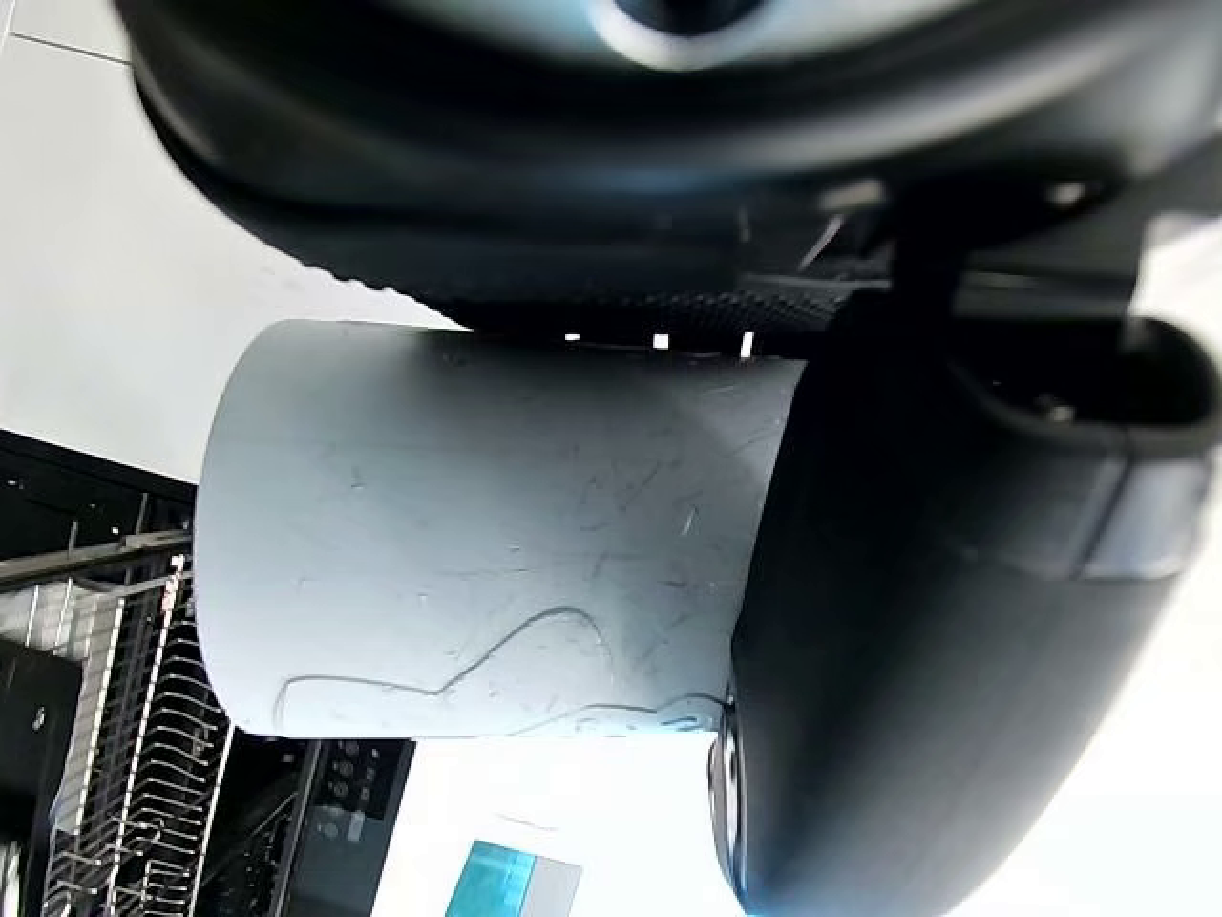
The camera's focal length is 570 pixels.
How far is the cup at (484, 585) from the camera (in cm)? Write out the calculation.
True span ≈ 5.6 cm
Endpoints: (471, 737), (506, 347)
Span in the image = √((506 − 471)² + (737 − 347)²) = 392 px
Distance = focal length × true span / span in the image = 570 × 5.6 / 392 = 8.1 cm
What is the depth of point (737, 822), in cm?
7.3
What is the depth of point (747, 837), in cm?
7.1
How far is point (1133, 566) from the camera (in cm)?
4.0
